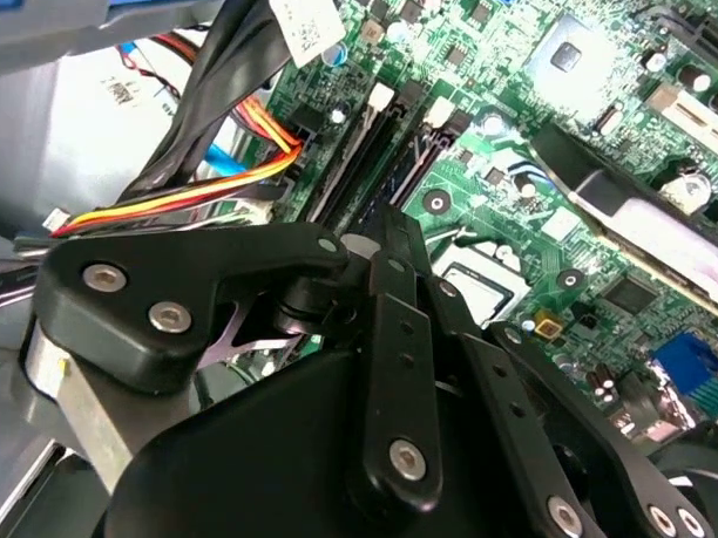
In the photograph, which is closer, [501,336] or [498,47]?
[501,336]

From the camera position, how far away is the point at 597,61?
165mm

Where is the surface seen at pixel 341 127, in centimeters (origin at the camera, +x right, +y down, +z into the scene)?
(-0.7, -5.5, 18.1)

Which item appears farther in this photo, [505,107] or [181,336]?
[505,107]

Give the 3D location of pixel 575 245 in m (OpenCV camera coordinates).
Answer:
(0.096, -0.010, 0.206)

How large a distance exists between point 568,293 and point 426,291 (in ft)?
0.405

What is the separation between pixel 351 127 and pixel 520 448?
0.447 ft

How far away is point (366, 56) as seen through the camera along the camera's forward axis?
0.168 meters

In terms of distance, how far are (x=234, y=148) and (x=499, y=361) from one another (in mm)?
144

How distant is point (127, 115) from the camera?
0.471 ft

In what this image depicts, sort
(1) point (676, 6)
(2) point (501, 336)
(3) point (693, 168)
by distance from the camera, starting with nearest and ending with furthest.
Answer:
(2) point (501, 336)
(1) point (676, 6)
(3) point (693, 168)

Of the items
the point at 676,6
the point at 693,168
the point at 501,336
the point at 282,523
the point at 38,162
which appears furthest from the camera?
the point at 38,162

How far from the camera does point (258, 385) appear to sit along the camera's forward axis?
7.4 centimetres

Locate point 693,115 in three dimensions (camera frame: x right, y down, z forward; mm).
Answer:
(118, -54, 161)

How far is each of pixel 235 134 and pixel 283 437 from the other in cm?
15.4

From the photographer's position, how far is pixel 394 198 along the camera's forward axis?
0.627 feet

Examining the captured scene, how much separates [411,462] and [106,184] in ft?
0.706

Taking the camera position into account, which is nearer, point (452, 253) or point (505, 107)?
point (505, 107)

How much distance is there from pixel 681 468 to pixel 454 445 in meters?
0.173

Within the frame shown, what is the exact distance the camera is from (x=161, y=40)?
0.119 m

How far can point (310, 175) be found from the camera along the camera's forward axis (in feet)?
0.639

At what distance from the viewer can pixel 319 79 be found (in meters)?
0.173

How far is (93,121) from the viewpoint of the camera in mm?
207
